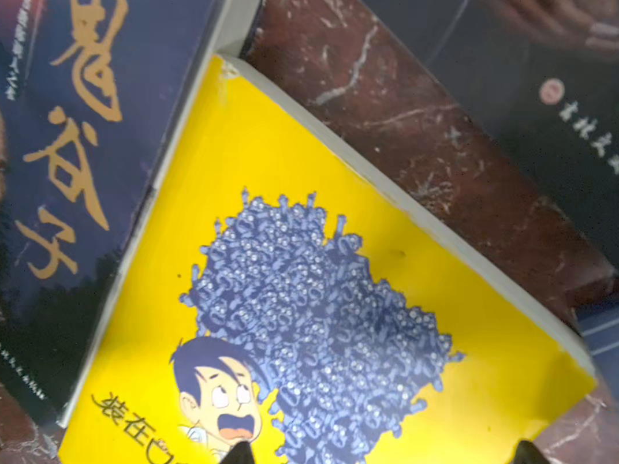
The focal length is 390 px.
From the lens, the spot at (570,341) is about 97 mm away.
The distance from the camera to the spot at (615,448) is 106 mm.
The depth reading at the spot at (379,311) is 120 mm.
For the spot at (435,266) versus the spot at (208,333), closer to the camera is the spot at (435,266).
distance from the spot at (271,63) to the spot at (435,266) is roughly 85 mm
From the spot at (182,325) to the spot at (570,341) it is 139 mm.
